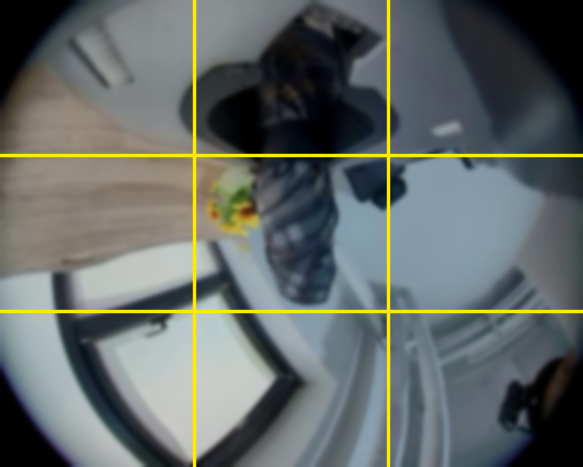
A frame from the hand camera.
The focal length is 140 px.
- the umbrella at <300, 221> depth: 89 mm
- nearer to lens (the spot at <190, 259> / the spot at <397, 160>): the spot at <397, 160>
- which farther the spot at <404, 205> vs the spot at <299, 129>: the spot at <404, 205>
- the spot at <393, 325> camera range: 888 mm
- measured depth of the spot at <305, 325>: 680 mm
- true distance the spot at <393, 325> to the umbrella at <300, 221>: 1423 mm
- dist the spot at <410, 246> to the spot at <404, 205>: 438 mm
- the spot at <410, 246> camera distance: 1182 mm
